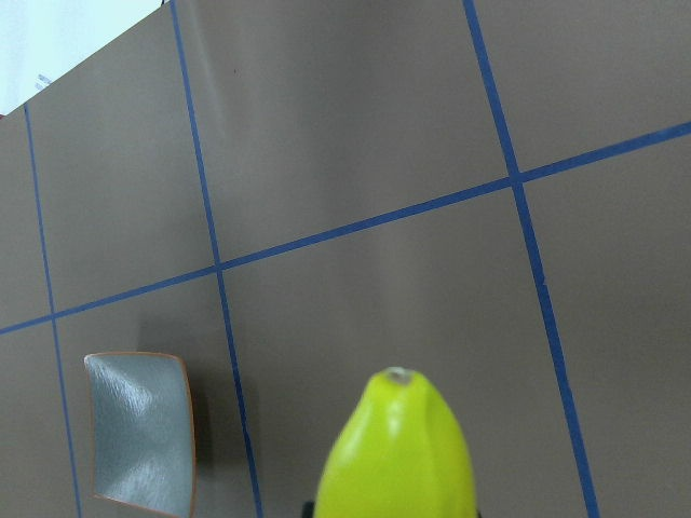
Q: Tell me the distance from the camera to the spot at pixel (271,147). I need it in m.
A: 0.631
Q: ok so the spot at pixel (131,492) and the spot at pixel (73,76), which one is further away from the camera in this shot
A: spot at pixel (73,76)
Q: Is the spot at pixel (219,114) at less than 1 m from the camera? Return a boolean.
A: true
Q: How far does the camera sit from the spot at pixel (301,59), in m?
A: 0.608
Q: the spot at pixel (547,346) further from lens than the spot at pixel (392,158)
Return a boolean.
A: false
